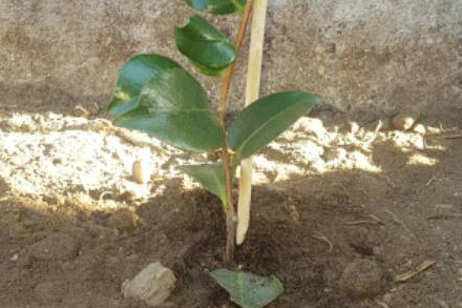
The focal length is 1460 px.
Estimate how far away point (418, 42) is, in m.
0.881
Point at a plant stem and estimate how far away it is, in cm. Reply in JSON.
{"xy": [251, 2], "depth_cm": 69.2}
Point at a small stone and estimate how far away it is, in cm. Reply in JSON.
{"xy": [150, 285], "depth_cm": 70.3}
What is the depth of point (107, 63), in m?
0.896
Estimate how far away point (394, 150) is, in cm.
85.0
